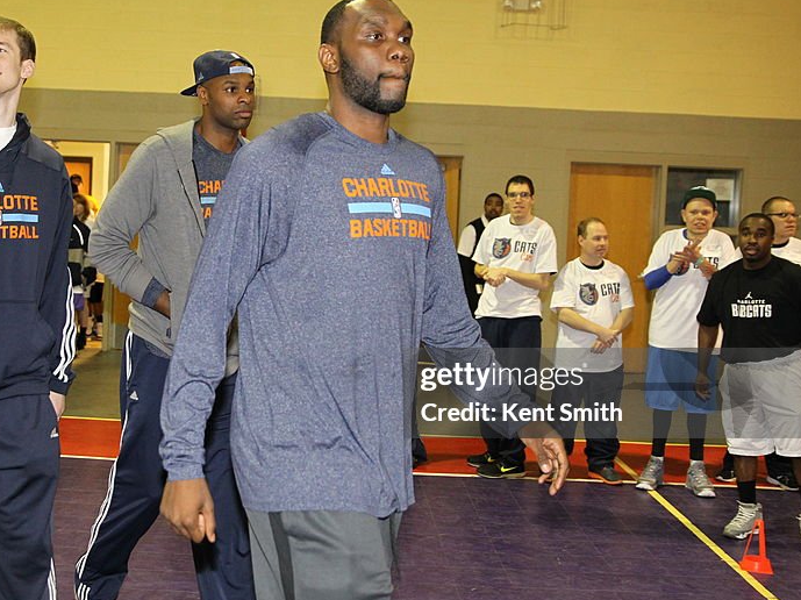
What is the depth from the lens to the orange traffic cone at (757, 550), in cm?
563.7
